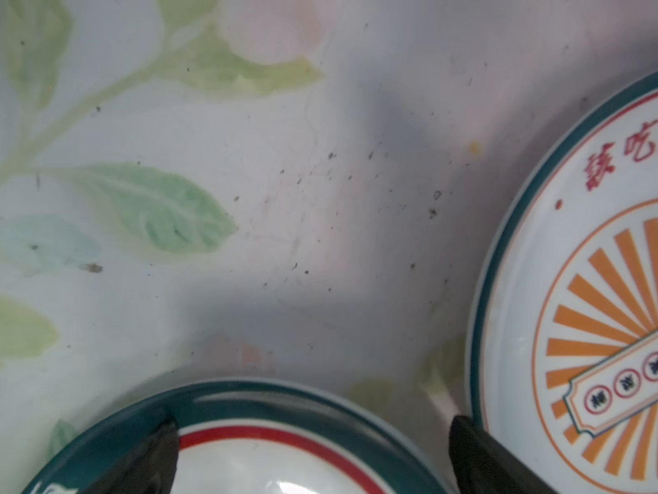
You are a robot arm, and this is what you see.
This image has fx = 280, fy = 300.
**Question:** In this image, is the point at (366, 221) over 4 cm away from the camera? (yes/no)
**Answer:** yes

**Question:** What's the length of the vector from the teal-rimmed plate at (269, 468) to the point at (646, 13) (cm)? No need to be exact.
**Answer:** Roughly 21 cm.

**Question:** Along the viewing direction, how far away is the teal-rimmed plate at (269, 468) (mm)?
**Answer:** It's about 97 mm away.

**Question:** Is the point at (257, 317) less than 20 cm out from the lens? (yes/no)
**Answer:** yes

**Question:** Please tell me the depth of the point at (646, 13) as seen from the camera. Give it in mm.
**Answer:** The depth is 115 mm.

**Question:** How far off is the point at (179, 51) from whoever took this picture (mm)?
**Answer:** Maybe 94 mm.

